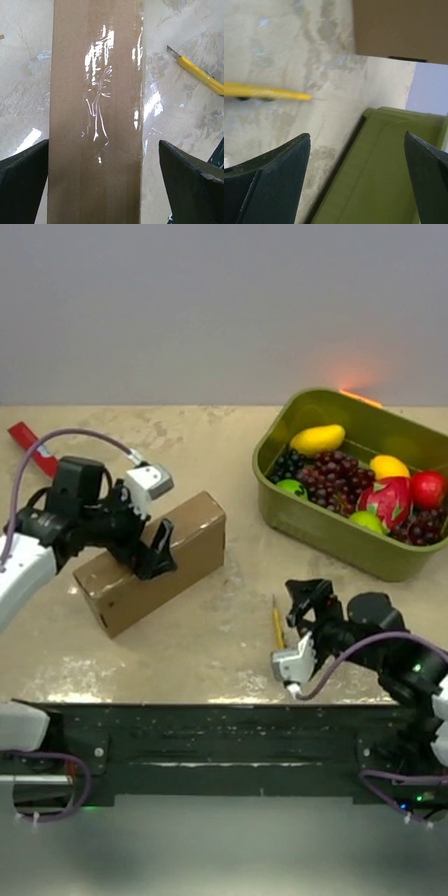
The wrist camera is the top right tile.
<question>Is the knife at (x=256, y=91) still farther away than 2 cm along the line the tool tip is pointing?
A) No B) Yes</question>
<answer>B</answer>
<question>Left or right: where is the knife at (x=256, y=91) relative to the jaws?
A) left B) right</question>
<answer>A</answer>
